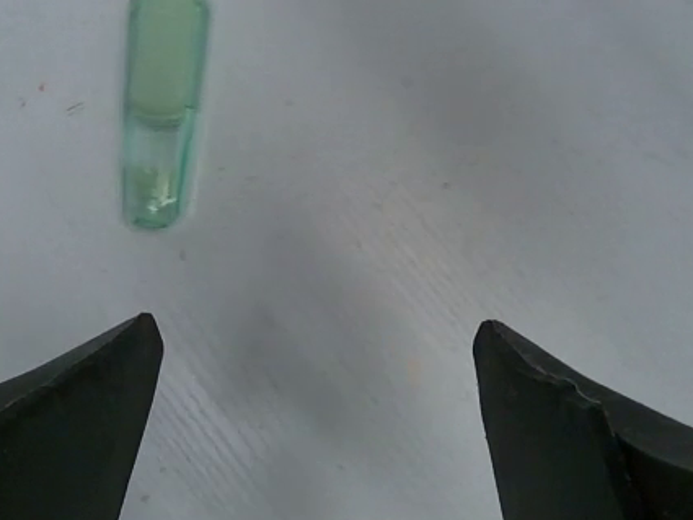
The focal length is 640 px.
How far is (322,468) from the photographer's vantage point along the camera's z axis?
233 millimetres

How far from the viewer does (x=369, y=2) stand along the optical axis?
0.235 metres

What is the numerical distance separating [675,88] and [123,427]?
0.736ft

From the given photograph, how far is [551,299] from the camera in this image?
23.6 centimetres

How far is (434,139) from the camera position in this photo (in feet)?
0.773

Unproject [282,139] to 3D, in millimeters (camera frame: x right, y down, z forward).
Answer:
(-23, -44, 234)

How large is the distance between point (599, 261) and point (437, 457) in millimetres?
94

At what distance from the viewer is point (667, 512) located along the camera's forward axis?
0.064 metres

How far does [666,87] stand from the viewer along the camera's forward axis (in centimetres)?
23.8

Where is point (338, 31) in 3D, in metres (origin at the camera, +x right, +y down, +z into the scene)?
(-0.003, -0.084, 0.235)

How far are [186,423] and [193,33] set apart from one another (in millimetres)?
139

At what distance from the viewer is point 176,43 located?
0.222m

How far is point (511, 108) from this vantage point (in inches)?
9.31

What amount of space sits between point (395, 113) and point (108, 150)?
0.106 metres

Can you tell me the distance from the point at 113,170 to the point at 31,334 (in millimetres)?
67

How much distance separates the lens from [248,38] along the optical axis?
0.767ft

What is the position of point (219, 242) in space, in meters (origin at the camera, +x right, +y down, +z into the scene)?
(-0.046, -0.006, 0.233)

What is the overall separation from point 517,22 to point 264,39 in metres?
0.094
